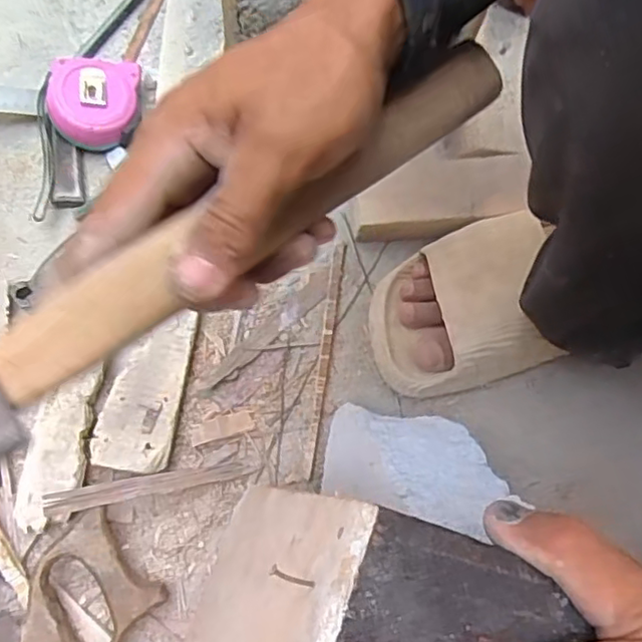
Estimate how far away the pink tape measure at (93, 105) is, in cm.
55.9
